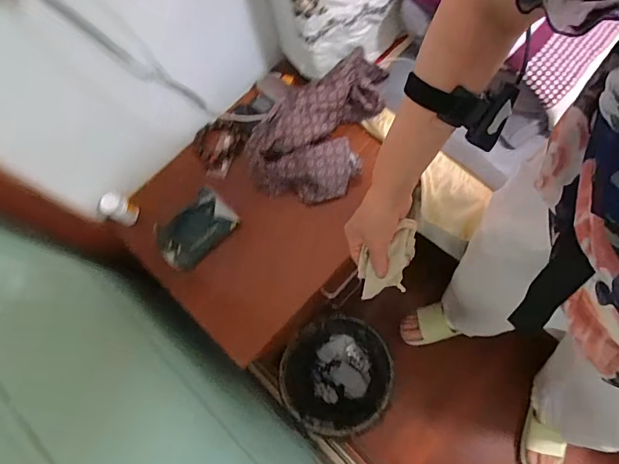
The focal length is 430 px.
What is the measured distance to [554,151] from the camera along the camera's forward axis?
32.6 centimetres

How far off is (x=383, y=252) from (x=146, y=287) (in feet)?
1.65

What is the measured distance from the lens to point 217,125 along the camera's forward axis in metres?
0.89

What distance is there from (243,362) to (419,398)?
1.588 feet

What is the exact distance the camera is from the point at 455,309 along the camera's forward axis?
98.9cm

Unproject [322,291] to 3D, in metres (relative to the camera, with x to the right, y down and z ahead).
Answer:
(0.029, 0.123, 0.885)

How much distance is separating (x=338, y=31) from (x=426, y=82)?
447 millimetres

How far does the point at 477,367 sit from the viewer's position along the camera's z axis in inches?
41.99

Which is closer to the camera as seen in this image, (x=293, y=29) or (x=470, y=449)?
(x=293, y=29)

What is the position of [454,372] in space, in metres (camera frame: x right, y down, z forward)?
(0.378, 0.366, 1.088)

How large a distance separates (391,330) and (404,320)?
0.146 ft

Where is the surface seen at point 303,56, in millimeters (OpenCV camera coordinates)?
(-10, -336, 830)

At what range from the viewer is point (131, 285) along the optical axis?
801 mm

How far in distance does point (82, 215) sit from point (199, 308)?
0.32m

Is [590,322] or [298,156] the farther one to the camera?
[298,156]

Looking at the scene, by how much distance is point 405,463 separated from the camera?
1.13 metres

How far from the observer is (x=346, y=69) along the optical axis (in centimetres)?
84.3

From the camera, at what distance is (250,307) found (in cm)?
99.4

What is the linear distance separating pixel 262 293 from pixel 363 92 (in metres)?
0.49

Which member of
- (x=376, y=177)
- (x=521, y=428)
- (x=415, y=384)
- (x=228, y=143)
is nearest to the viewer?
(x=376, y=177)

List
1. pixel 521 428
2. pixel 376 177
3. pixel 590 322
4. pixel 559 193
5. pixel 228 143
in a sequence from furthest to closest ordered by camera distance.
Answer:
pixel 521 428 → pixel 228 143 → pixel 376 177 → pixel 590 322 → pixel 559 193

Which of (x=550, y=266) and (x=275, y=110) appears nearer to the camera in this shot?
(x=550, y=266)

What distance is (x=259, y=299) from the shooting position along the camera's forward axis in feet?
3.26
